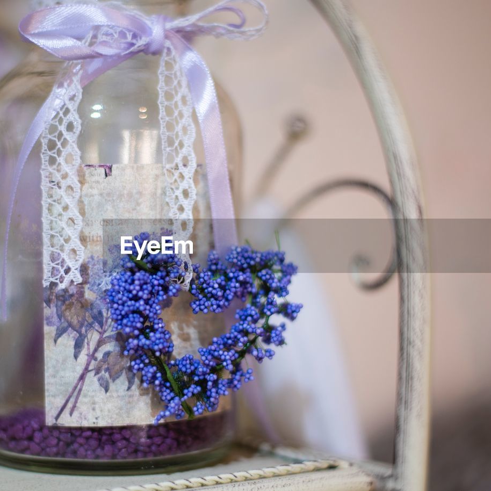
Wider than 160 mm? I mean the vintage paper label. Nope.
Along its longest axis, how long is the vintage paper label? 110 mm.
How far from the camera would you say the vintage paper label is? 391 mm.
